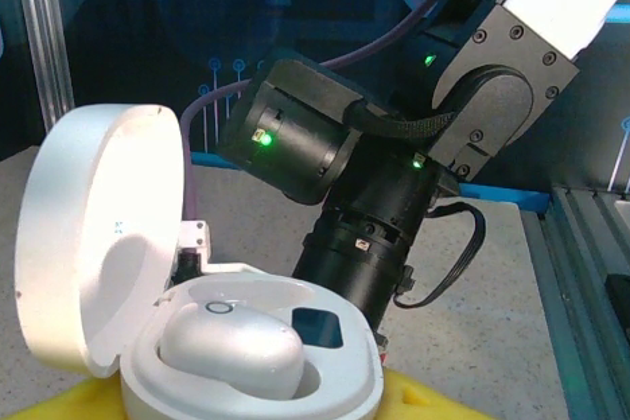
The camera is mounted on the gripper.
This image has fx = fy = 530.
Q: Using the lid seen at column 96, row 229 as the anchor, say whether the earbud is right or left of it in the image.
A: Right
Q: Is the lid down or up from the earbud as it appears in the image?
A: Up
